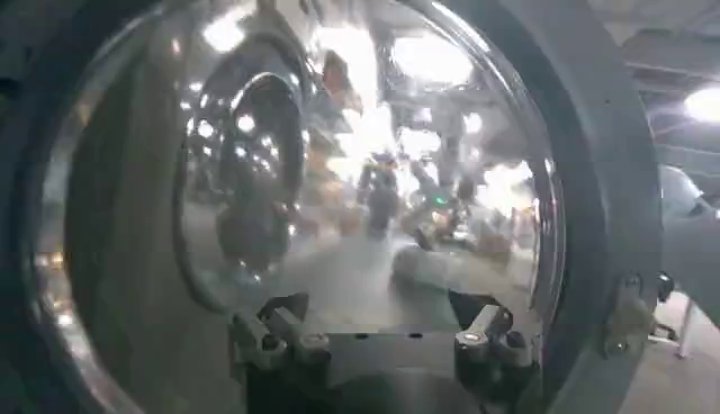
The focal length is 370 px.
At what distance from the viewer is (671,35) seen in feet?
15.956

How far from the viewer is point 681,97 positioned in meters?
6.109

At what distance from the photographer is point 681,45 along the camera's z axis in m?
4.976
